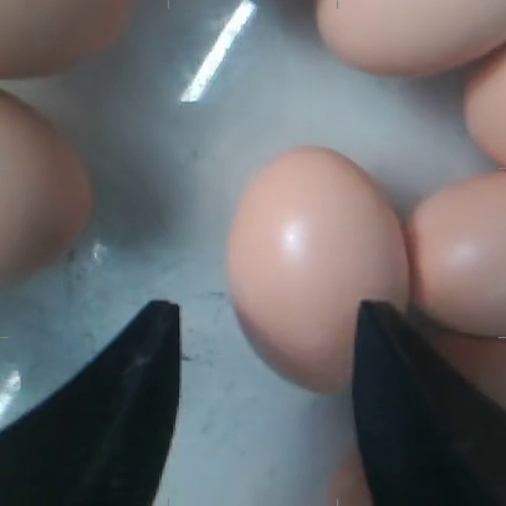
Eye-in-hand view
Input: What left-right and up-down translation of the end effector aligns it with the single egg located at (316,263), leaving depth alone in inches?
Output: 0.4 to the right / 0.5 up
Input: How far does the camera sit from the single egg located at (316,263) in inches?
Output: 4.9
